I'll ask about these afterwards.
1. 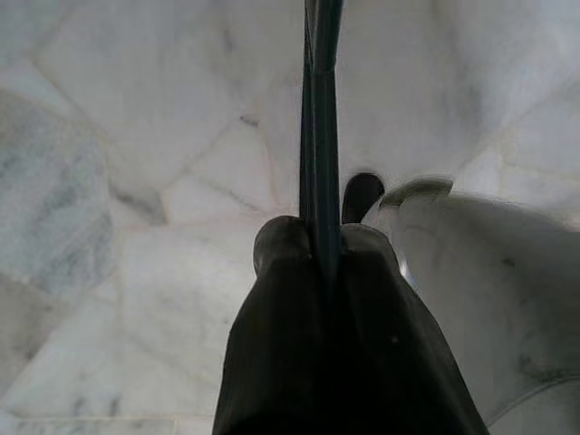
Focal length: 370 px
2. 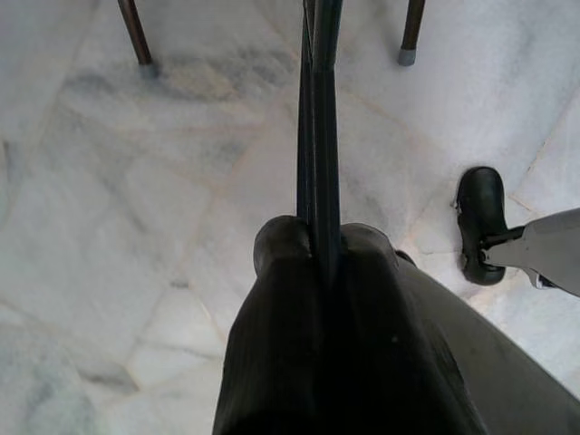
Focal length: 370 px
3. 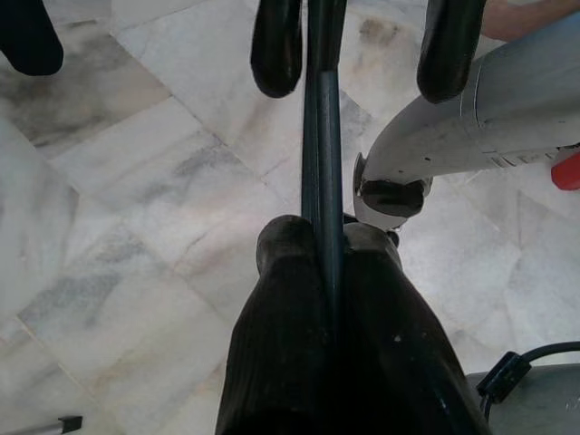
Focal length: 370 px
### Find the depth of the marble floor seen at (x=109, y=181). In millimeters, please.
roughly 826 mm

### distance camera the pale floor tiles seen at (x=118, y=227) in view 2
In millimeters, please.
roughly 644 mm

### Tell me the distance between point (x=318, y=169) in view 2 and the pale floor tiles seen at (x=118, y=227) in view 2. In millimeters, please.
roughly 646 mm

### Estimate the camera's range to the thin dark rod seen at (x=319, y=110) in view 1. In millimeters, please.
roughly 77 mm

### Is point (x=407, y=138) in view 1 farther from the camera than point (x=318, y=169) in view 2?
yep

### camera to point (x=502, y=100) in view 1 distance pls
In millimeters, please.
roughly 591 mm

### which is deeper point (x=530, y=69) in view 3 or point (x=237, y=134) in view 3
point (x=237, y=134) in view 3

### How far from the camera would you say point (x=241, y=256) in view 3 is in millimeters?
roughly 802 mm

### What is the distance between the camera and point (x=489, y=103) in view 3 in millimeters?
roughly 271 mm

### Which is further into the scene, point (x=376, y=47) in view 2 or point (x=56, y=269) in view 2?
point (x=56, y=269) in view 2

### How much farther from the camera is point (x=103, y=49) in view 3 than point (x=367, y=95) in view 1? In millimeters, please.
324 mm

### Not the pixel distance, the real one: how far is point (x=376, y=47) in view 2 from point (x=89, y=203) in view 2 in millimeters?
roughly 547 mm

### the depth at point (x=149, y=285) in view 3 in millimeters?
roughly 769 mm

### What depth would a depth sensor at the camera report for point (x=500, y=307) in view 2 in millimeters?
roughly 620 mm

